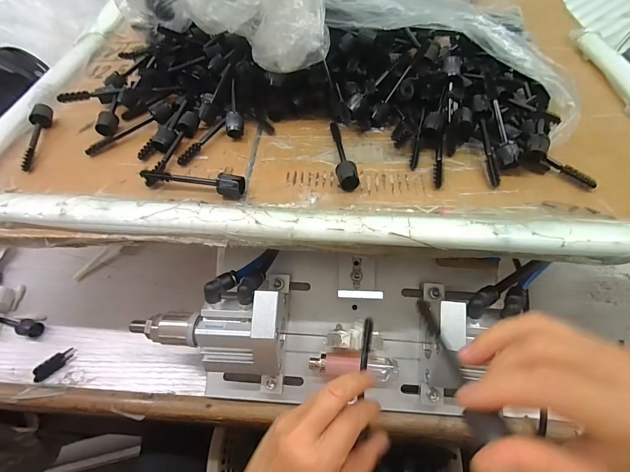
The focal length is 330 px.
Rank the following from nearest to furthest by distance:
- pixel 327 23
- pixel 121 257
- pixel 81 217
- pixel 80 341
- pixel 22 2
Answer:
1. pixel 81 217
2. pixel 327 23
3. pixel 80 341
4. pixel 121 257
5. pixel 22 2

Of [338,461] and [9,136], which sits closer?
[338,461]

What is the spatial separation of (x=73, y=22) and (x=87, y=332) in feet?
1.987

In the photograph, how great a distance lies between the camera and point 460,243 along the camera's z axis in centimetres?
22.4

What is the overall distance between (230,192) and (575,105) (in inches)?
11.52

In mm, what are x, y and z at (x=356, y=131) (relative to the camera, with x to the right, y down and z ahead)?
(42, -102, 318)

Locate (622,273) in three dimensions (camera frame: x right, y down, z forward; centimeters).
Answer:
(37.5, 4.5, 38.4)

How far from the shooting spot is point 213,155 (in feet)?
1.012

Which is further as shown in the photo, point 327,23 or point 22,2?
point 22,2

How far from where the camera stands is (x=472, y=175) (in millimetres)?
274

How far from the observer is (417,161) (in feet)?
0.931

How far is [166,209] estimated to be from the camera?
252mm

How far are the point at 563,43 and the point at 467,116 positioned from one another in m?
0.276

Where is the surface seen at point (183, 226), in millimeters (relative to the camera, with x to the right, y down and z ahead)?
(-97, -7, 248)

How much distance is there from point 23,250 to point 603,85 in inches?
28.45

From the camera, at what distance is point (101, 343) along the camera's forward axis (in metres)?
0.366

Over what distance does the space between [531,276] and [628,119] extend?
187 millimetres

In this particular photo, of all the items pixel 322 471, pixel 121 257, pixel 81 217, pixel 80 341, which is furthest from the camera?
pixel 121 257

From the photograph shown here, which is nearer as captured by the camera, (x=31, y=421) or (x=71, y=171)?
(x=71, y=171)

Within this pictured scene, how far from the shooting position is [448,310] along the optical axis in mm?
256

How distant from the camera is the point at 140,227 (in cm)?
25.4

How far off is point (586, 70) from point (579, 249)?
0.287 meters

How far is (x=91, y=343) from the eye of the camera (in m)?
0.367
